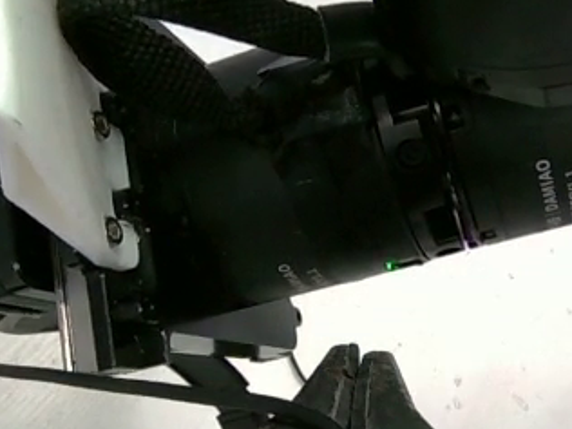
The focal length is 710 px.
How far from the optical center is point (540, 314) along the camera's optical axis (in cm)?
50.8

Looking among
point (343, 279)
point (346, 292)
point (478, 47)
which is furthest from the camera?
point (346, 292)

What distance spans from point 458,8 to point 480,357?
40.6cm

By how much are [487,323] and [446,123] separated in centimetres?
38.4

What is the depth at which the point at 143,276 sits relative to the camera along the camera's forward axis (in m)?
0.138

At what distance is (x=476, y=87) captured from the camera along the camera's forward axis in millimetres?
120

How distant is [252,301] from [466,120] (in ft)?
0.201

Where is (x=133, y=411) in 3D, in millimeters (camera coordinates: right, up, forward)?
(-81, -106, 385)

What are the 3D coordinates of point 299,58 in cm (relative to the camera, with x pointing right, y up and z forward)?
(0.3, 3.1, 14.6)

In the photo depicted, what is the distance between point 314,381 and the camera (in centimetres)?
12.1

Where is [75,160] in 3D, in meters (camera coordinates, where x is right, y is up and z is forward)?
(-0.033, 0.008, 0.120)

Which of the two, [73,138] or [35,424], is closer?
[73,138]

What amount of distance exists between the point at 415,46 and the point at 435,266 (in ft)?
1.266

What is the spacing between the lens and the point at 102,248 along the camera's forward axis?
126mm

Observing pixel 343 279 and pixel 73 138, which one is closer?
pixel 73 138

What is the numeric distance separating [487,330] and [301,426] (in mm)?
417

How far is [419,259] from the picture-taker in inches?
5.96

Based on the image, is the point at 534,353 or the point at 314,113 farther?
the point at 534,353

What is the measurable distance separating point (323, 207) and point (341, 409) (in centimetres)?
4.9

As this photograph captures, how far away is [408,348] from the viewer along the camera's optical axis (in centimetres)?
45.8

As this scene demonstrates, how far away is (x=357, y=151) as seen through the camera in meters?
0.138

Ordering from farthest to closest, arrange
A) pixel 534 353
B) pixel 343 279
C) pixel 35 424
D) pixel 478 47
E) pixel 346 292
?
pixel 534 353 → pixel 346 292 → pixel 35 424 → pixel 343 279 → pixel 478 47

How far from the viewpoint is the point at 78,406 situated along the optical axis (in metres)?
0.377
